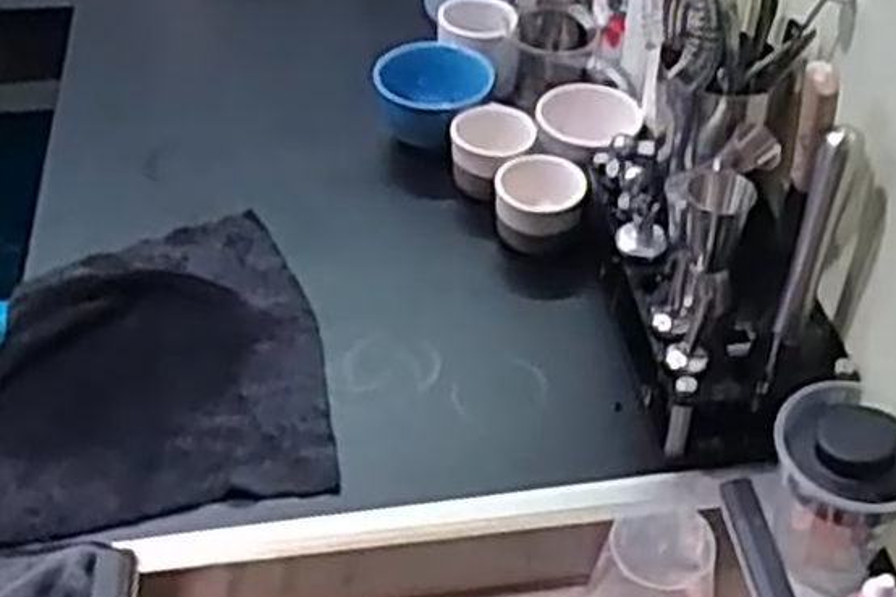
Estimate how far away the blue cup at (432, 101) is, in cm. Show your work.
Endpoints: (371, 82), (495, 82)
Real size ≈ 10.1 cm
Size in pixels = 495 − 371 = 124 px
Focal length ≈ 1130 px
Depth = focal length × real size ÷ size in pixels = 1130 × 10.1 ÷ 124 = 92.0 cm
